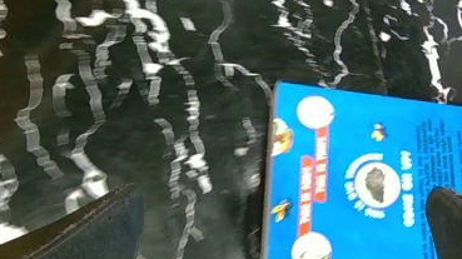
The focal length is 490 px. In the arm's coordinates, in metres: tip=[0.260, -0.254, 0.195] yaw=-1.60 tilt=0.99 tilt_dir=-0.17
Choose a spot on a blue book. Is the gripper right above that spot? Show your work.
Blue book: pixel (359, 159)
Going straight down, the gripper lands at: (236, 195)
Gap right in the picture ≈ 0.076 m
Gap up in the picture ≈ 0.024 m
Picture right, in the arm's axes = (cos(yaw), sin(yaw)) = (cos(-1.60), sin(-1.60)) = (-0.029, -1.000)
Picture up, in the arm's axes = (-sin(yaw), cos(yaw)) = (1.000, -0.029)
Move = gap right × picture right + gap up × picture up = 0.076 × (-0.029, -1.000) + 0.024 × (1.000, -0.029) = (0.022, -0.077) m
Target = tip + move = (0.260, -0.254) + (0.022, -0.077) = (0.282, -0.331) m
Distance to move = √(0.022² + (-0.077)²) = 0.080 m
Lined up (within 0.02 m)? 0.080 ≥ 0.02, so no
